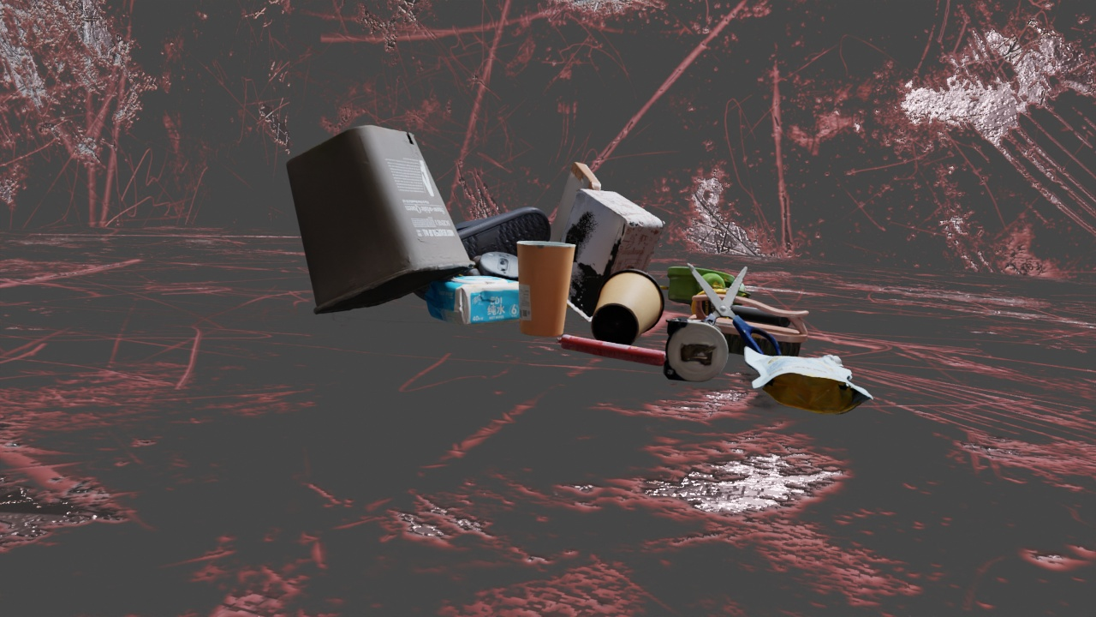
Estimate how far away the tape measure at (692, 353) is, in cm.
82.3
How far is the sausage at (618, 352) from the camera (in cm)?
92.3
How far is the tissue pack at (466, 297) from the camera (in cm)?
113.5
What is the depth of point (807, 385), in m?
0.783
